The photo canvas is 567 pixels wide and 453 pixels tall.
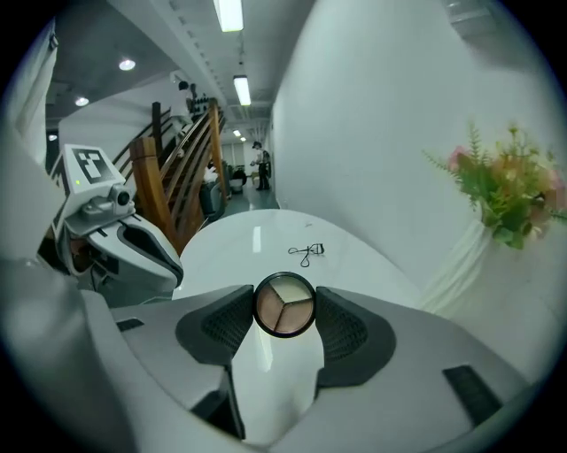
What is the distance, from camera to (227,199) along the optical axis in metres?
3.31

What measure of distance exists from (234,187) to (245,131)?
1639 mm

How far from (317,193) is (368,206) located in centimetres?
43.2

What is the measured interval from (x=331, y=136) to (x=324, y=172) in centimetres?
18.9

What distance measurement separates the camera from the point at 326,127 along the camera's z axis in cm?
57.5

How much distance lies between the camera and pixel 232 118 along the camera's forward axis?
3.03 meters

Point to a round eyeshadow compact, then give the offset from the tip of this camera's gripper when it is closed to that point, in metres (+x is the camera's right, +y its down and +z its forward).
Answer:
(285, 305), offset (0.008, 0.009, -0.015)

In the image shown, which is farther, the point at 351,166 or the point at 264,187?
the point at 264,187

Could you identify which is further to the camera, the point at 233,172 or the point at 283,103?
the point at 233,172

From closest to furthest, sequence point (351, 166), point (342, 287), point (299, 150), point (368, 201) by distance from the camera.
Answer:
point (342, 287) → point (368, 201) → point (351, 166) → point (299, 150)

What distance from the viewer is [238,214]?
0.62m

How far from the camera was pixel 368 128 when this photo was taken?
0.33 m

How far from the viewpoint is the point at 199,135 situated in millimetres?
1637

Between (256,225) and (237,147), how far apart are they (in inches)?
150.92

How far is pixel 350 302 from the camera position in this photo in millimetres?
65

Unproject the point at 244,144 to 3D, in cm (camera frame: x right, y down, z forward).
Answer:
(-113.1, -225.8, 343.5)

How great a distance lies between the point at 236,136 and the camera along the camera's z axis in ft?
10.74

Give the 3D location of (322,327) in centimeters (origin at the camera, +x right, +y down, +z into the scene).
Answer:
(2.8, 7.6, 8.0)
